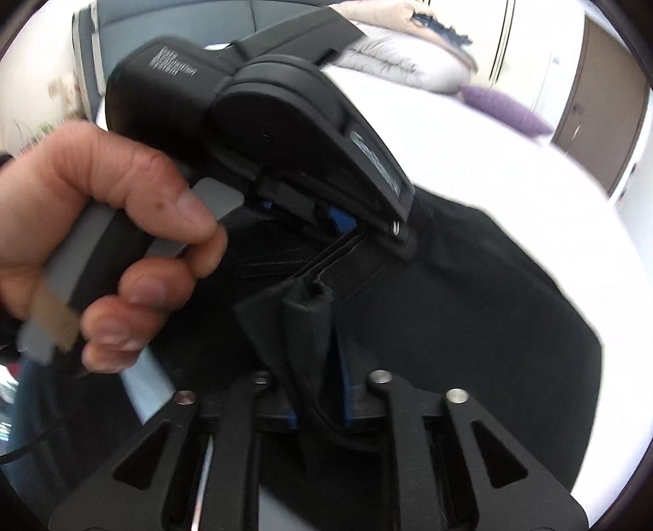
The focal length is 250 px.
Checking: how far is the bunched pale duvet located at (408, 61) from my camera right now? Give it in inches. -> 27.2 inches.
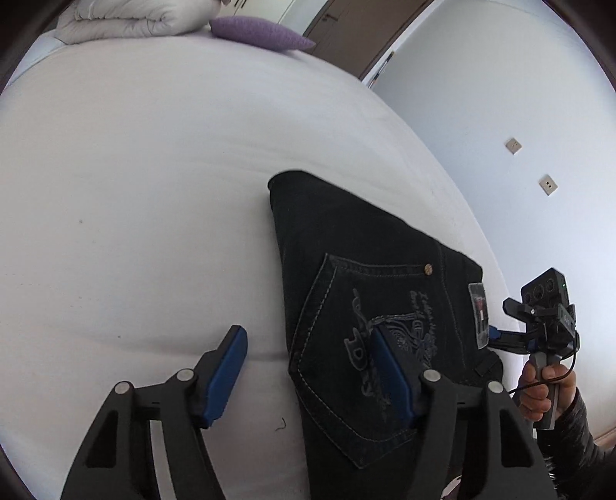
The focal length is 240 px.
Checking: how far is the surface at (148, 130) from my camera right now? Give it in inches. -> 6.9 inches.
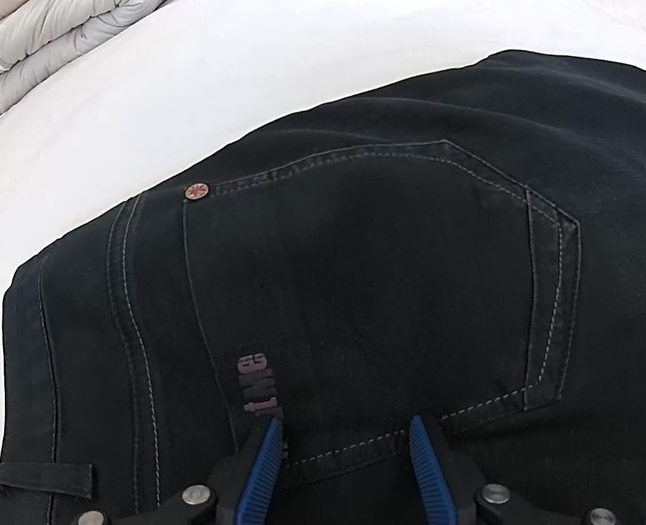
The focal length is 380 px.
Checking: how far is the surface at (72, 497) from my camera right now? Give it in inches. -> 4.2 inches.
